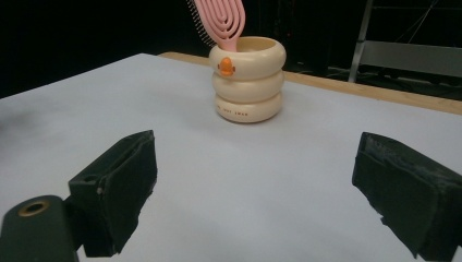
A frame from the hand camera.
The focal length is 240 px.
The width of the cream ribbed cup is 95 mm.
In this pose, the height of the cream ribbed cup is 97 mm.
